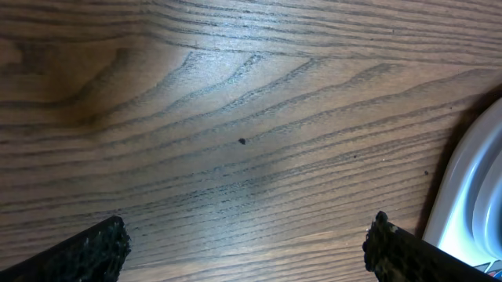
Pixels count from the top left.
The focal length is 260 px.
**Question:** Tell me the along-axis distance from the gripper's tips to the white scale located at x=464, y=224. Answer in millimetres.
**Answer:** 81

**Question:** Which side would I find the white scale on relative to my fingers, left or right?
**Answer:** right

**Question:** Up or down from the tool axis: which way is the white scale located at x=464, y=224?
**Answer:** down

